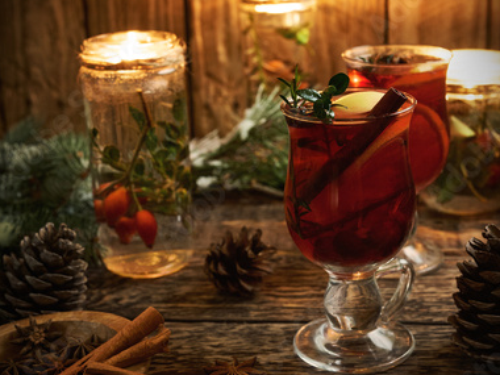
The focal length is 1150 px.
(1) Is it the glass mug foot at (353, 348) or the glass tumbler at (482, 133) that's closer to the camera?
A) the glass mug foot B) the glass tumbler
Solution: A)
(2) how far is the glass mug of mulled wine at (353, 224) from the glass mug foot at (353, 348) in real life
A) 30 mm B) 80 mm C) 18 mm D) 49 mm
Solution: B)
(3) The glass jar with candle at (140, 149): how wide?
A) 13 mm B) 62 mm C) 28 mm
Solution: B)
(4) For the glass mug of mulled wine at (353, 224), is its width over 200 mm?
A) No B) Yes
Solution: A)
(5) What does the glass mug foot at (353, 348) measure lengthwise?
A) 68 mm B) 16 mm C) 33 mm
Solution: A)
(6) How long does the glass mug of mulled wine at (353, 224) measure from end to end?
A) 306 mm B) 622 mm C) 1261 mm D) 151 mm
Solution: D)
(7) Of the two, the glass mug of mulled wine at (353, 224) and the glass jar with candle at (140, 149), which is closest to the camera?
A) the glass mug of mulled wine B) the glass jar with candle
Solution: A)
